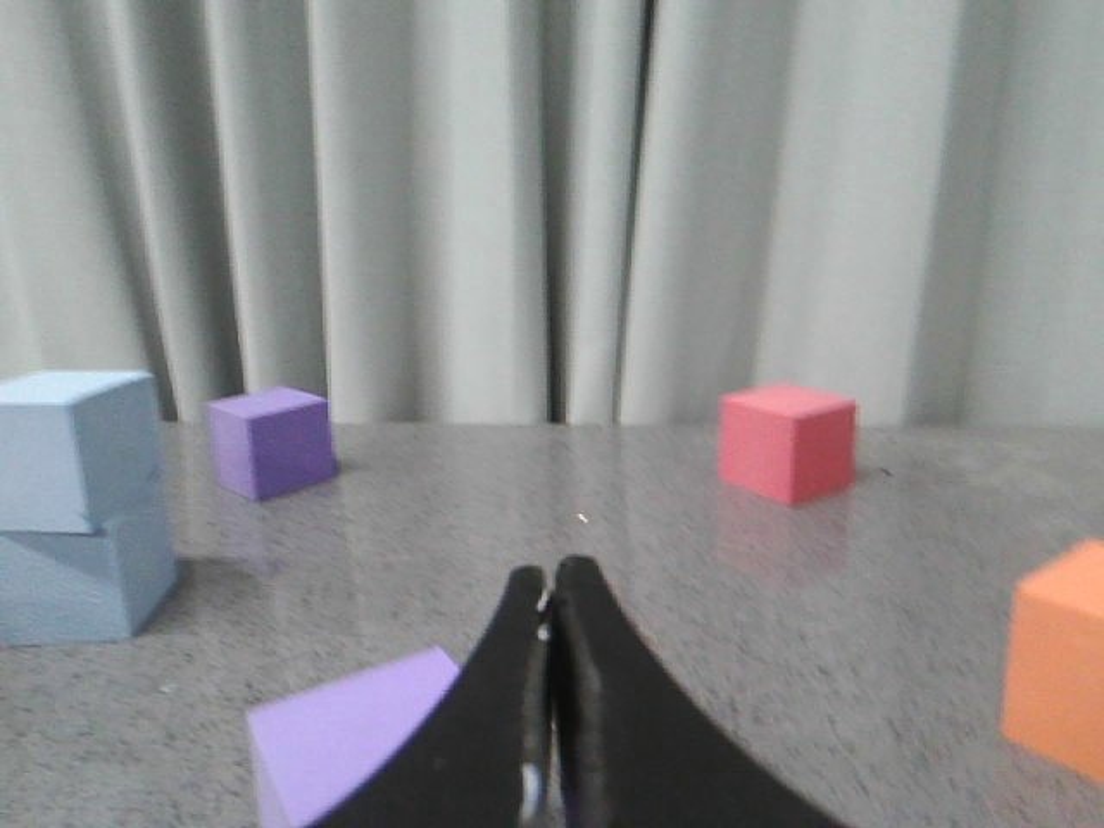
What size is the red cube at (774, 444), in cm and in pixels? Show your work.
Actual size ≈ 8.4 cm
Edges: (720, 444), (854, 444)
Apparent size = 854 - 720 = 134 px
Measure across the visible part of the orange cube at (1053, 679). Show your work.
Actual size ≈ 6.8 cm
Edges: (1053, 561), (1053, 758)
Apparent size = 758 - 561 = 197 px
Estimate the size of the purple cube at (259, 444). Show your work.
Actual size ≈ 8.3 cm
Edges: (212, 452), (330, 433)
Apparent size = √((330 - 212)² + (452 - 433)²) = 120 px
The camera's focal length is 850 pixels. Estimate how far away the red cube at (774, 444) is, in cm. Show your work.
Depth = focal length · actual size / apparent size = 850 · 8.4 / 134 = 53.3 cm
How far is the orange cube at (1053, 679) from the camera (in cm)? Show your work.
Depth = focal length · actual size / apparent size = 850 · 6.8 / 197 = 29.3 cm
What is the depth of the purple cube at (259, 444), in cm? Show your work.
Depth = focal length · actual size / apparent size = 850 · 8.3 / 120 = 58.8 cm
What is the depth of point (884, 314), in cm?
67.9
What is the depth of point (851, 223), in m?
0.676
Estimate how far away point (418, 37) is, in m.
0.689
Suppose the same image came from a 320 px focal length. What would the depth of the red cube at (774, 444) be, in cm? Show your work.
Depth = focal length · actual size / apparent size = 320 · 8.4 / 134 = 20.1 cm
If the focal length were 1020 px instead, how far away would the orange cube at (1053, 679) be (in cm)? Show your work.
Depth = focal length · actual size / apparent size = 1020 · 6.8 / 197 = 35.2 cm
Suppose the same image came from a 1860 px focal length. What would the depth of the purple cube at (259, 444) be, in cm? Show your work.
Depth = focal length · actual size / apparent size = 1860 · 8.3 / 120 = 128.7 cm
